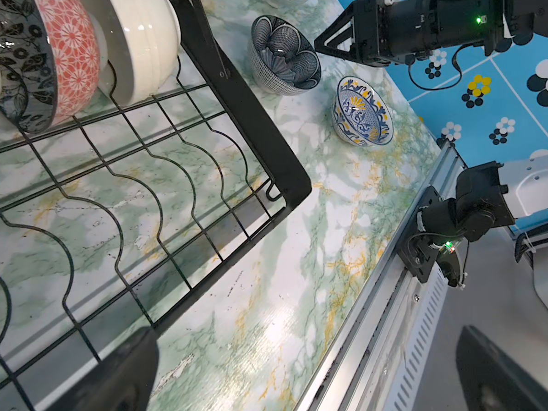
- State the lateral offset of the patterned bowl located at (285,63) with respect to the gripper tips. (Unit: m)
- Probably 0.024 m to the left.
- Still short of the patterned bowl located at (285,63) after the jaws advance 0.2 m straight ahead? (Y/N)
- Y.
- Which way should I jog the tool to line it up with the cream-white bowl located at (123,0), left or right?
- It's left for the cream-white bowl located at (123,0).
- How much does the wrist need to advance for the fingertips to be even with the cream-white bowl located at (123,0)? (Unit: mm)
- The cream-white bowl located at (123,0): 187 mm.
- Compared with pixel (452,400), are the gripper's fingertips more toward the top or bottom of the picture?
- The gripper's fingertips are nearer the top of the picture than pixel (452,400).
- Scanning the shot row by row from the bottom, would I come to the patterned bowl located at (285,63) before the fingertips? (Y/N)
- N.
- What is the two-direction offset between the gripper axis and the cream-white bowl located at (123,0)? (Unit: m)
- Go 0.128 m to the left and 0.089 m up.
